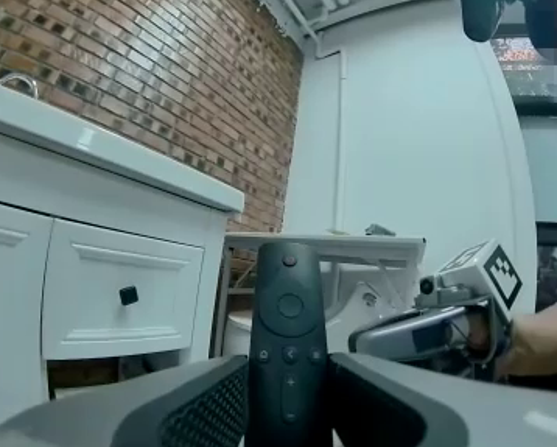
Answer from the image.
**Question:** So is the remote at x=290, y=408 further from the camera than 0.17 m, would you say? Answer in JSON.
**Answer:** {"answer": false}

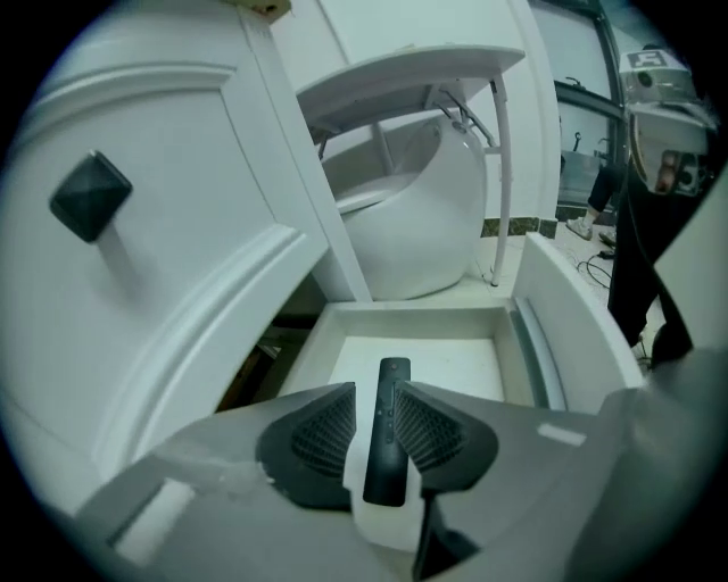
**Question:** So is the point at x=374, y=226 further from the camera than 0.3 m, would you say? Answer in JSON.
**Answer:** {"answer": true}

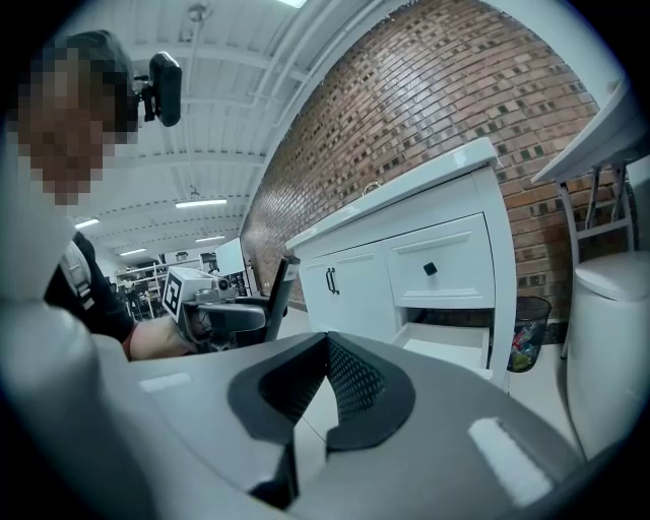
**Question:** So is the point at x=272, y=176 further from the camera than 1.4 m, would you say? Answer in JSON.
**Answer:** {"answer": true}

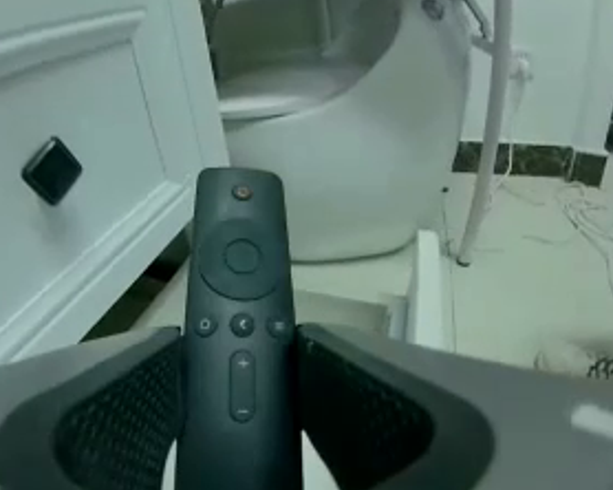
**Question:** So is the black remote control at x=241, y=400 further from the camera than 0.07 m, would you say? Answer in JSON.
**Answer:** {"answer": true}

